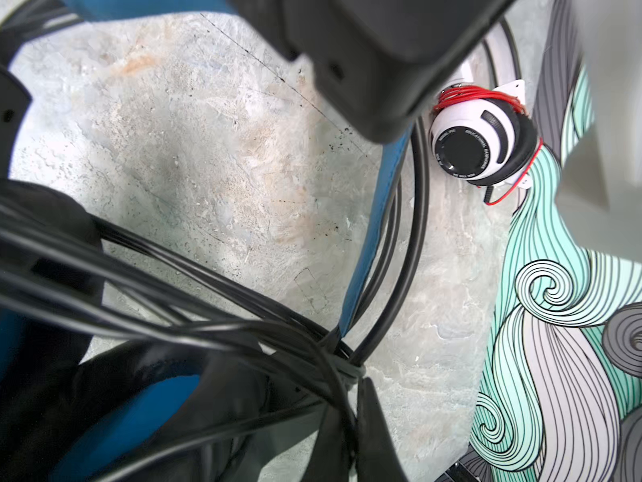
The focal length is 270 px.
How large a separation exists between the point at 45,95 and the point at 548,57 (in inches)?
28.17

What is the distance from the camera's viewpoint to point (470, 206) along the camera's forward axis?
43.5 centimetres

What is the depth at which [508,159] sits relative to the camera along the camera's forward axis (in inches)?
12.31

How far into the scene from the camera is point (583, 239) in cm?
7.0

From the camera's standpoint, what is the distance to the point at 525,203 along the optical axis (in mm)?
516

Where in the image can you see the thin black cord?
(206, 288)

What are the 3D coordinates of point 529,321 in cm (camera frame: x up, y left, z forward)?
(-15.7, -43.8, 52.0)

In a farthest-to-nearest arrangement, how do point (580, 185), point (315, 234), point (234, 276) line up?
point (315, 234)
point (234, 276)
point (580, 185)

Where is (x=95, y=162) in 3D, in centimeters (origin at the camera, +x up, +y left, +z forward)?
(5.0, 14.9, 20.1)

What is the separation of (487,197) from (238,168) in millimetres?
314

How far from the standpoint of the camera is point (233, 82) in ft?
0.752

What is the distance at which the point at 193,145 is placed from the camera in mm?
225

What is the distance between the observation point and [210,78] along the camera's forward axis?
0.221 meters

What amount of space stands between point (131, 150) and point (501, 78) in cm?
46.2

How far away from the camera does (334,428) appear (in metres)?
0.069

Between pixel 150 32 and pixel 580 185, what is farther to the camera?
pixel 150 32

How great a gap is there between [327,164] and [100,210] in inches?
7.33

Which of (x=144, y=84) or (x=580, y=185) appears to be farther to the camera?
(x=144, y=84)
